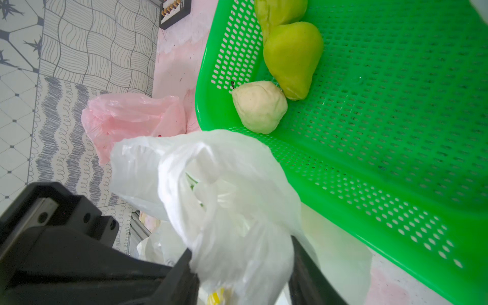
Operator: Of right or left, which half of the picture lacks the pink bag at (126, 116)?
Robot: right
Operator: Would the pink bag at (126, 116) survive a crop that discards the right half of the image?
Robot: yes
